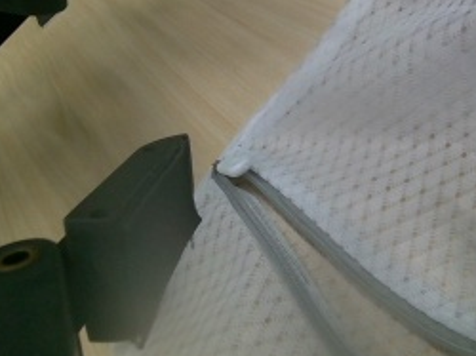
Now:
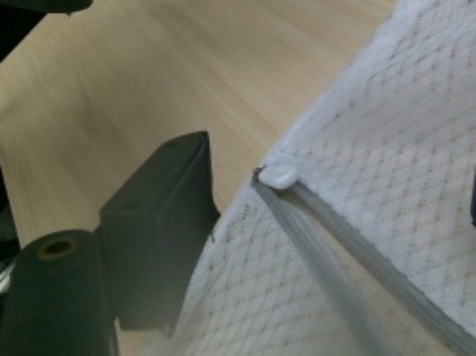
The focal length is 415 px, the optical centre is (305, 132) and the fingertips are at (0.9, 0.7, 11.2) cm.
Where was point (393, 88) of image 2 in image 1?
[332, 86]
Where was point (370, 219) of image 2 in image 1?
[313, 202]
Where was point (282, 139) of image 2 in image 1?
[240, 135]
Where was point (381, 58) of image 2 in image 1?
[325, 60]
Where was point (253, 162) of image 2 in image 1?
[213, 156]
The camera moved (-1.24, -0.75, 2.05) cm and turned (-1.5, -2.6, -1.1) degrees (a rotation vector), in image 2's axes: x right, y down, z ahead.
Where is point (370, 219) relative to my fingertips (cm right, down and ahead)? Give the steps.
Match in image 1: (313, 202)
Lens distortion: small
Without the rotation = (313, 202) rotated by (1.5, 2.6, 1.1) degrees = (331, 191)
Disparity in x = 331 - 370 = -39 px
Pixels from centre = 331 - 305 = 26 px
Depth = (focal length × move right - pixels from centre × move ahead) / disparity = (415 × (-1.24) - 26 × 2.05) / (-39) = (-514.6 - 53.3) / (-39) = -567.9 / (-39) = 14.6 cm
Right of the camera = (x - centre x) × depth / focal length = (370 - 305) × 14.6 / 415 = 2.3 cm
Down from the camera = (y - centre y) × depth / focal length = (219 - 132) × 14.6 / 415 = 3.1 cm
Offset = (right, down, depth) - fingertips = (2.3, 3.1, 14.6) - (0.9, 0.7, 11.2) = (1.4, 2.4, 3.4) cm
Would closing now pinch that exact spot? no
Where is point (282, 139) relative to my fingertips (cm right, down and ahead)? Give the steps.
Match in image 1: (240, 135)
Lens distortion: small
Without the rotation = (240, 135) rotated by (1.5, 2.6, 1.1) degrees = (259, 123)
Disparity in x = 259 - 282 = -23 px
Pixels from centre = 259 - 305 = -46 px
Depth = (focal length × move right - pixels from centre × move ahead) / disparity = (415 × (-1.24) - (-46) × 2.05) / (-23) = (-514.6 - (-94.3)) / (-23) = -420.3 / (-23) = 18.3 cm
Right of the camera = (x - centre x) × depth / focal length = (282 - 305) × 18.3 / 415 = -1.0 cm
Down from the camera = (y - centre y) × depth / focal length = (139 - 132) × 18.3 / 415 = 0.3 cm
Offset = (right, down, depth) - fingertips = (-1.0, 0.3, 18.3) - (0.9, 0.7, 11.2) = (-1.9, -0.4, 7.1) cm
Would closing now pinch that exact spot? no
